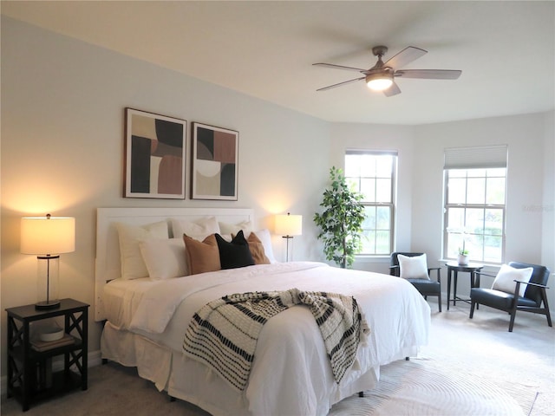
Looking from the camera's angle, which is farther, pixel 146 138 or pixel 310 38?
pixel 146 138

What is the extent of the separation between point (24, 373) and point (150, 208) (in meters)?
1.63

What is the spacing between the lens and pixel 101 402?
2627mm

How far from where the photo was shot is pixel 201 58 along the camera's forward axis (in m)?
3.45

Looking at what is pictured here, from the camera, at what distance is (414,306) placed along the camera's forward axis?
3.23m

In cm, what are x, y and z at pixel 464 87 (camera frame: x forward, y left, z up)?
(412, -205, 133)

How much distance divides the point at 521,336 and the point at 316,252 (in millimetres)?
2747

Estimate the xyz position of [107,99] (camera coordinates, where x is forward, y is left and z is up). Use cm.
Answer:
(331, 149, 96)

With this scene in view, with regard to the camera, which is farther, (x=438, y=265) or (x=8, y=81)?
(x=438, y=265)

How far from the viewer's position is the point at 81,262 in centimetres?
314

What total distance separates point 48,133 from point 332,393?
284 centimetres

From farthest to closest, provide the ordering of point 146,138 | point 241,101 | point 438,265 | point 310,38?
point 438,265
point 241,101
point 146,138
point 310,38

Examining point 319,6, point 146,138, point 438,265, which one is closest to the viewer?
point 319,6

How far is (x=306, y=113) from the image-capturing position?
18.0 feet

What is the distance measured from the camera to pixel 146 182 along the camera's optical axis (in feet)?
11.8

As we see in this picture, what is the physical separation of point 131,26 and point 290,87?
186 cm

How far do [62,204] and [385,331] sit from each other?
2.73 m

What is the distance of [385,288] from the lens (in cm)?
302

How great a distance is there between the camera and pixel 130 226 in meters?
3.33

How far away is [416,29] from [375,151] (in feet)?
10.9

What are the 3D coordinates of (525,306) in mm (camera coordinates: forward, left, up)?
(4367, -2887, -1144)

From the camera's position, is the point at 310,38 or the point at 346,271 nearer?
the point at 310,38

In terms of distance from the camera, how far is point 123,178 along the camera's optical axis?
343 cm
